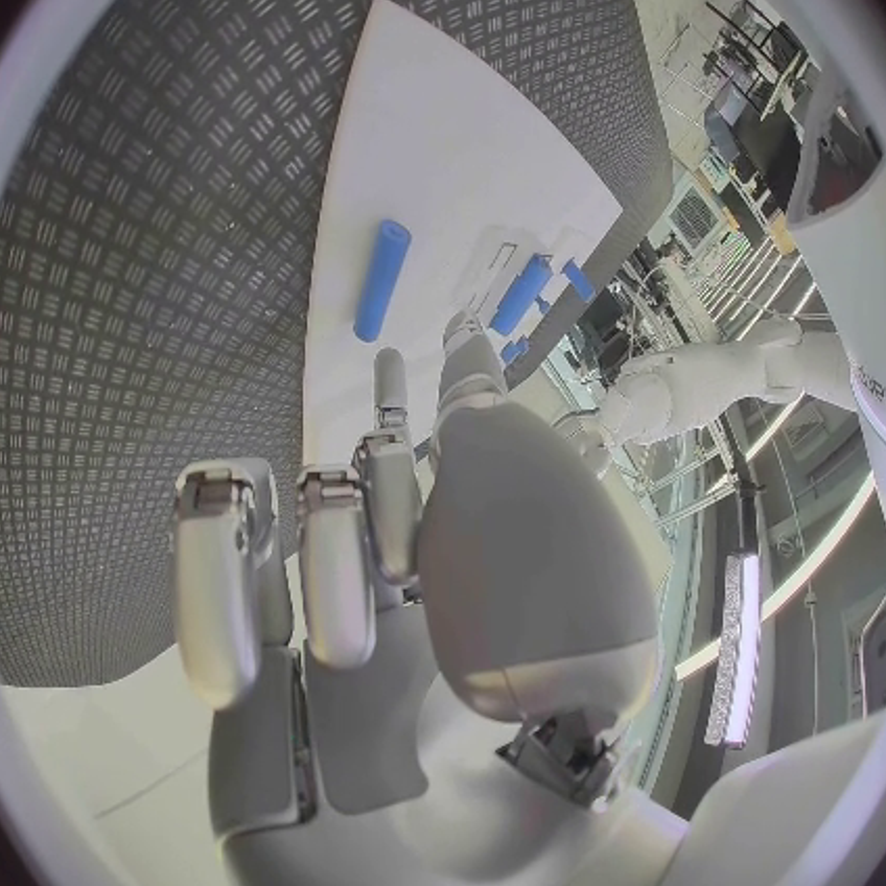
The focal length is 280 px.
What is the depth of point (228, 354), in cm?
9.9
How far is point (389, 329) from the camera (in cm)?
16.9
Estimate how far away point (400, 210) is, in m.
0.107
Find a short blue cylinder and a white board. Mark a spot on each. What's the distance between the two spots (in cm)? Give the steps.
Short blue cylinder: pixel (393, 241), depth ≈ 10.1 cm
White board: pixel (431, 141), depth ≈ 8.9 cm
Difference across the image ≈ 3.6 cm
Depth difference = 10.1 - 8.9 = 1.2 cm
Straight-line distance = sqrt(difference across the image^2 + depth difference^2) = sqrt(3.6^2 + 1.2^2) = 3.8 cm
